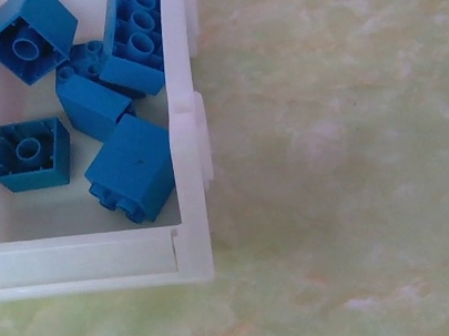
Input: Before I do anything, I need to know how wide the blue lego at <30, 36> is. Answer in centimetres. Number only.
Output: 4.7
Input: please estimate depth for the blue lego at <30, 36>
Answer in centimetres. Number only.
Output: 22.3
